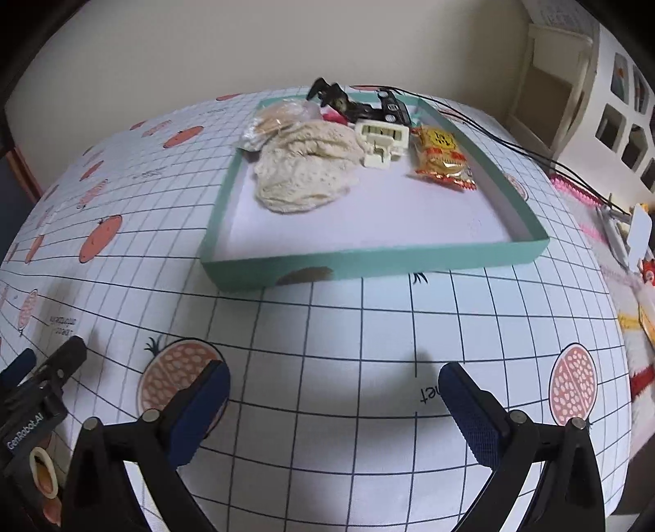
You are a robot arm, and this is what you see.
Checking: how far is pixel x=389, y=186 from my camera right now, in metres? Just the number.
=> 0.194
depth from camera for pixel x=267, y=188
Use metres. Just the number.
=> 0.164
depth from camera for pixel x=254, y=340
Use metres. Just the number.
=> 0.130
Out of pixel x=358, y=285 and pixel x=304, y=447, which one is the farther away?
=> pixel x=358, y=285
